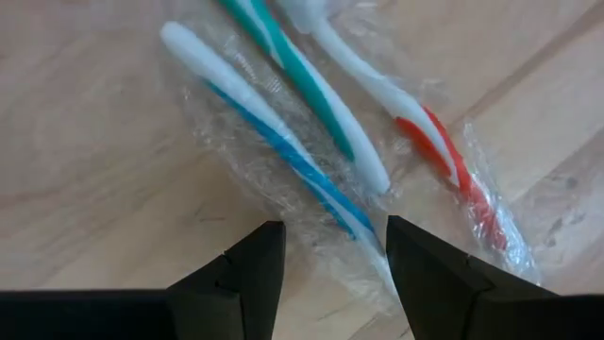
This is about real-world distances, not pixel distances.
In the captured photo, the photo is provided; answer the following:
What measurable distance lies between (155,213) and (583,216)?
0.177m

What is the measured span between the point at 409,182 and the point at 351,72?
0.152 ft

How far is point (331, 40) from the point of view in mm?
96

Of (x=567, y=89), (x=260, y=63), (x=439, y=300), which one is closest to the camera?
(x=439, y=300)

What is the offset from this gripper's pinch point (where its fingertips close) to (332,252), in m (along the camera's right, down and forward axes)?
(0.001, 0.011, 0.007)

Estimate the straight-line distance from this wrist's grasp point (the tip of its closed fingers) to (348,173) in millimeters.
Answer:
20

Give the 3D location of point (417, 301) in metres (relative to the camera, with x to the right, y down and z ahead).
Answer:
(0.030, 0.034, 0.081)

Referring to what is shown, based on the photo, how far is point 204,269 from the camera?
0.219 ft

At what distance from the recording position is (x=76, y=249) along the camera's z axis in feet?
0.326

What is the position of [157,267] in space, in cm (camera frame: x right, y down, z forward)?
(-5.1, 3.3, 10.5)

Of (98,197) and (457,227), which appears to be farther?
(457,227)

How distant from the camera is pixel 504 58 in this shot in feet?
0.363

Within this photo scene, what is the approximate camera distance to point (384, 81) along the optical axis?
10.2 centimetres

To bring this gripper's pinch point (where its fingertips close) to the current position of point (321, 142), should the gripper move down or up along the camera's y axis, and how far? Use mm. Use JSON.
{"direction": "up", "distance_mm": 30}

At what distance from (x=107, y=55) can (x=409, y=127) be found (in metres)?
0.098

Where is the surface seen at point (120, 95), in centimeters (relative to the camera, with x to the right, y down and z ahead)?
(-5.6, -2.3, 9.2)

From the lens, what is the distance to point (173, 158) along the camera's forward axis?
98 mm

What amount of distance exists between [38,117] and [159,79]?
37 mm

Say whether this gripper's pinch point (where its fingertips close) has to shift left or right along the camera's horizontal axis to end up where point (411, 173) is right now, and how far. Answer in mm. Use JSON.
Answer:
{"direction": "right", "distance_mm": 30}

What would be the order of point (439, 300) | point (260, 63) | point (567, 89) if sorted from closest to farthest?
point (439, 300)
point (260, 63)
point (567, 89)

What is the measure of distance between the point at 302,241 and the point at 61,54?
94 mm

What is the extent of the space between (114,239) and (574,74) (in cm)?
17.9

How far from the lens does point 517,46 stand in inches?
4.35

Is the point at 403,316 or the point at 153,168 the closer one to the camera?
the point at 153,168

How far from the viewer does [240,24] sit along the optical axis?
0.091 metres

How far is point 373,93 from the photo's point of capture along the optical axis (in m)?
0.104
